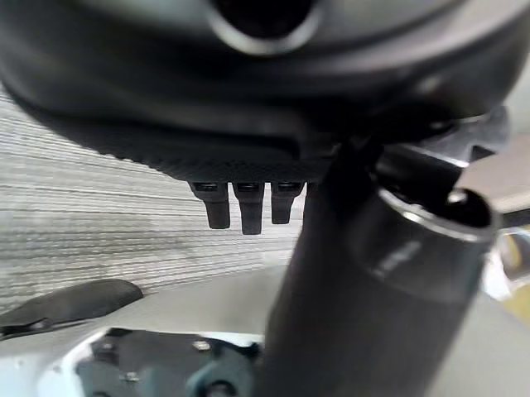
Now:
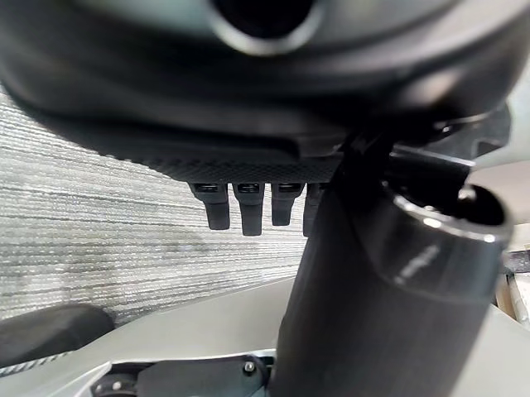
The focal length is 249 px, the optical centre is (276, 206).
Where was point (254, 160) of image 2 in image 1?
on the gripper
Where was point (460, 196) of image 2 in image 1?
on the gripper
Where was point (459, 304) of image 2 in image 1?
on the gripper
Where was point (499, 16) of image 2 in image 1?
on the gripper
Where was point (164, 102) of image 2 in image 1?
on the gripper
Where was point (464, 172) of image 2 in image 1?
on the gripper
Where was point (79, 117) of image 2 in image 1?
on the gripper
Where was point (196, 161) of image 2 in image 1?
on the gripper
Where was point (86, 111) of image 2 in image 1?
on the gripper
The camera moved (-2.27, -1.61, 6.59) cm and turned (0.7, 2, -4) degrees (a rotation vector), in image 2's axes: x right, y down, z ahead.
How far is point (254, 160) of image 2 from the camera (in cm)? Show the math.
In image 1: it moves with the camera, so can't triangulate
Estimated depth: about 7.1 cm
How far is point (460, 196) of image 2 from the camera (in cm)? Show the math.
In image 1: it moves with the camera, so can't triangulate
Estimated depth: about 5.6 cm
